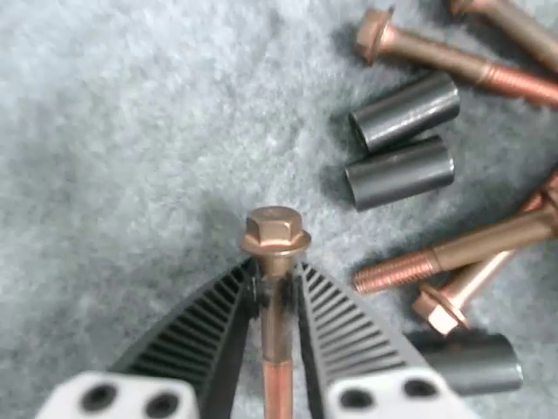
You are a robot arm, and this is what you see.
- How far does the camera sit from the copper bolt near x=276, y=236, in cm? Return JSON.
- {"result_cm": 11.3}
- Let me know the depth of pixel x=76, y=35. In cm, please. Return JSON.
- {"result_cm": 17.2}
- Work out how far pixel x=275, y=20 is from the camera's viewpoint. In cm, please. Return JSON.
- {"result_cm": 15.7}
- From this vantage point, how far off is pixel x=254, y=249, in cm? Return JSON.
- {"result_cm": 11.4}
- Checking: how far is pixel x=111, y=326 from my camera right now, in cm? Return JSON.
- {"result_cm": 15.6}
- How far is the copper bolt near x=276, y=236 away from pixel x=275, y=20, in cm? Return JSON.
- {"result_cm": 9.4}
